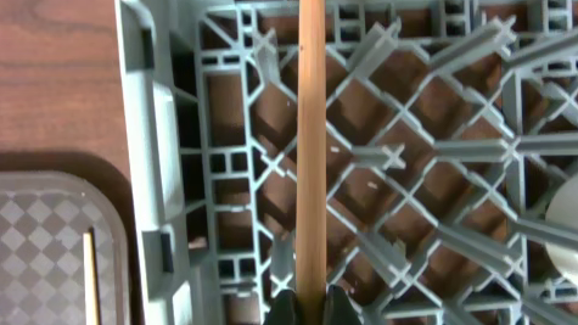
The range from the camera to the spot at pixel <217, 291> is 9.8 inches.
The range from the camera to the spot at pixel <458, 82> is 9.8 inches.
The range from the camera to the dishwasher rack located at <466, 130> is 10.2 inches.
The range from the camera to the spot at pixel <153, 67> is 7.1 inches.
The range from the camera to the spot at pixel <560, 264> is 9.4 inches.
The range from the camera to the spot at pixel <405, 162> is 10.2 inches.
